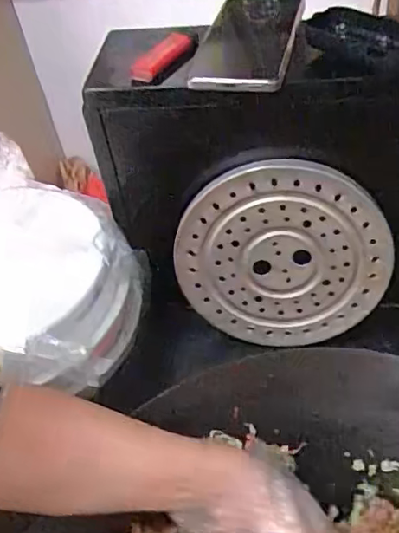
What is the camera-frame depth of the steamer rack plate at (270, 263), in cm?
53.4
